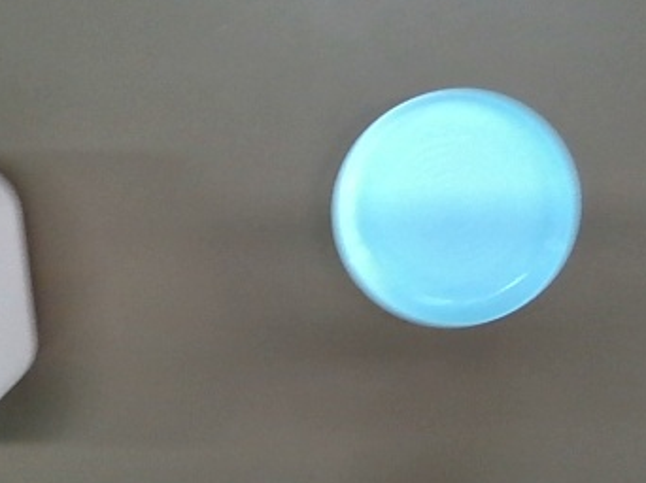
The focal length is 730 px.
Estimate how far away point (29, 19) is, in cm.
55.9
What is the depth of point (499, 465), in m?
0.625
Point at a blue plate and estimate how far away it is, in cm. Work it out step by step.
Position in the image: (456, 206)
Opposite edges: (331, 208), (580, 208)
Size in the image = 580 - 331 = 249 px
Actual size ~ 18.9 cm
Depth = focal length * actual size / size in the image = 730 * 18.9 / 249 = 55.4 cm
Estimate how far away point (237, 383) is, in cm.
62.3
